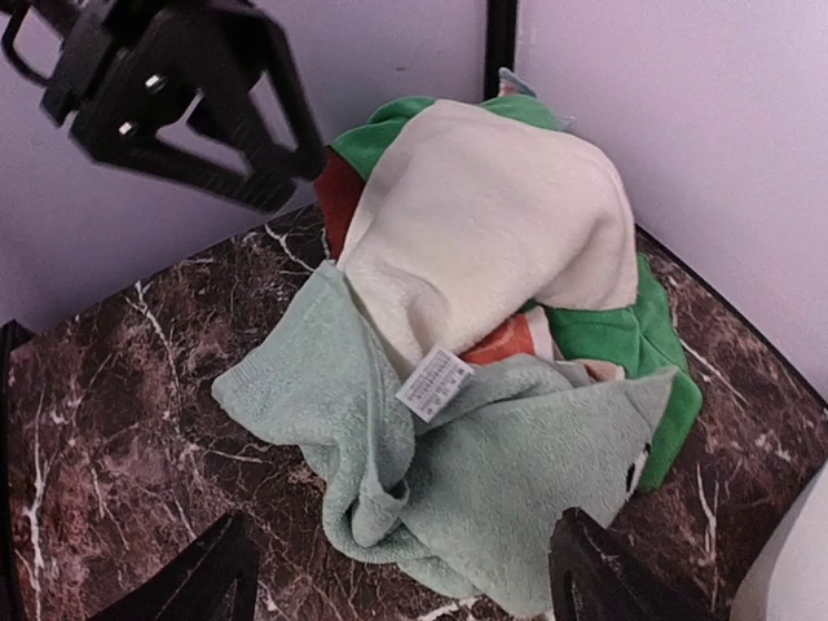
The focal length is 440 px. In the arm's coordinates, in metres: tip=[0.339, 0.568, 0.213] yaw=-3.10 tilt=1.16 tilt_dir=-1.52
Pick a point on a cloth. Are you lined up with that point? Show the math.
Cloth: pixel (456, 498)
Where the gripper would land if lowered straight down: (408, 596)
Error right in the image ≈ 0.025 m
Error up in the image ≈ 0.046 m
Image right, in the arm's axes = (cos(yaw), sin(yaw)) = (cos(-3.10), sin(-3.10)) = (-0.999, -0.042)
Image up, in the arm's axes = (-sin(yaw), cos(yaw)) = (0.042, -0.999)
Move = error right × image right + error up × image up = 0.025 × (-0.999, -0.042) + 0.046 × (0.042, -0.999) = (-0.023, -0.047) m
Goal = tip + move = (0.339, 0.568) + (-0.023, -0.047) = (0.316, 0.521) m
Distance to move = √((-0.023)² + (-0.047)²) = 0.052 m
Lined up (within 0.02 m)? 0.052 ≥ 0.02, so no
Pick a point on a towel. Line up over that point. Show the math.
Towel: pixel (489, 212)
Where the gripper would land if lowered straight down: (408, 596)
Error right in the image ≈ 0.050 m
Error up in the image ≈ 0.189 m
Image right, in the arm's axes = (cos(yaw), sin(yaw)) = (cos(-3.10), sin(-3.10)) = (-0.999, -0.042)
Image up, in the arm's axes = (-sin(yaw), cos(yaw)) = (0.042, -0.999)
Move = error right × image right + error up × image up = 0.050 × (-0.999, -0.042) + 0.189 × (0.042, -0.999) = (-0.042, -0.191) m
Goal = tip + move = (0.339, 0.568) + (-0.042, -0.191) = (0.297, 0.377) m
Distance to move = √((-0.042)² + (-0.191)²) = 0.196 m
Lined up before the move (within 0.02 m)? 0.196 ≥ 0.02, so no
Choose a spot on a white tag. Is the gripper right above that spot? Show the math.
White tag: pixel (437, 378)
Where the gripper would land if lowered straight down: (408, 596)
Error right in the image ≈ 0.015 m
Error up in the image ≈ 0.087 m
Image right, in the arm's axes = (cos(yaw), sin(yaw)) = (cos(-3.10), sin(-3.10)) = (-0.999, -0.042)
Image up, in the arm's axes = (-sin(yaw), cos(yaw)) = (0.042, -0.999)
Move = error right × image right + error up × image up = 0.015 × (-0.999, -0.042) + 0.087 × (0.042, -0.999) = (-0.011, -0.088) m
Goal = tip + move = (0.339, 0.568) + (-0.011, -0.088) = (0.328, 0.480) m
Distance to move = √((-0.011)² + (-0.088)²) = 0.089 m
Lined up (within 0.02 m)? 0.089 ≥ 0.02, so no
